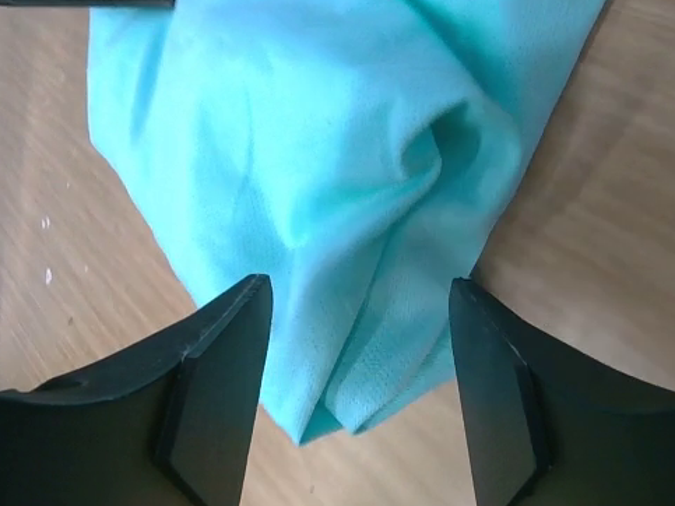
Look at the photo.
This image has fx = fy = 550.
Relative to the camera, the teal shirt at pixel column 338, row 141 sits at a depth of 142 millimetres.
From the lens, the spot at column 264, row 236 is about 170 millimetres away.
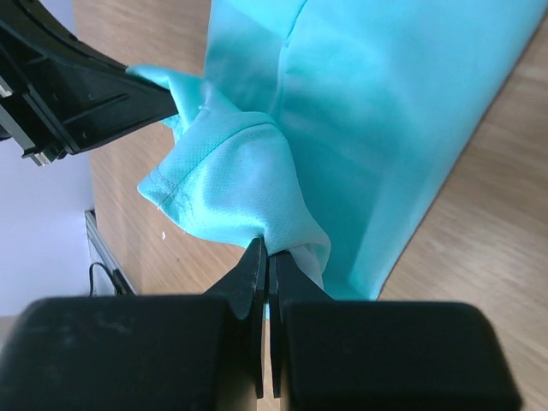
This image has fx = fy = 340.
Relative to the camera, the spot at column 371, row 371 sits at a depth of 31 millimetres.
From the lens, the t-shirt at pixel column 377, row 111 is about 178 millimetres away.
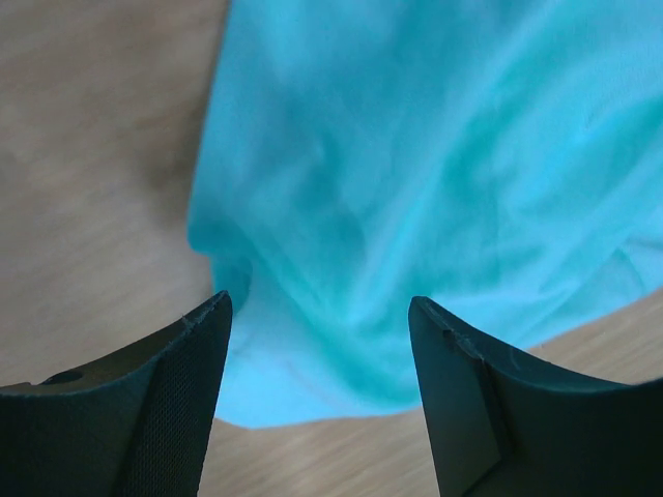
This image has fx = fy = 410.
Relative to the camera, the shirt at pixel column 435, row 176 sits at a depth of 186 millimetres.
From the lens, the spot at column 469, row 108 is about 174 millimetres away.
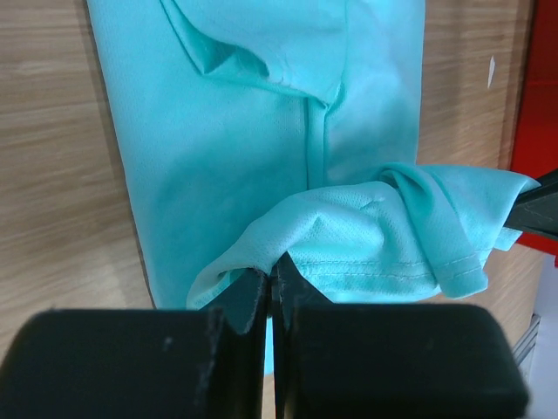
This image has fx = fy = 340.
Relative to the camera, the spot at column 4, row 181 sits at a depth of 129 millimetres.
From the lens, the t-shirt at pixel column 244, row 157 is about 181 millimetres away.
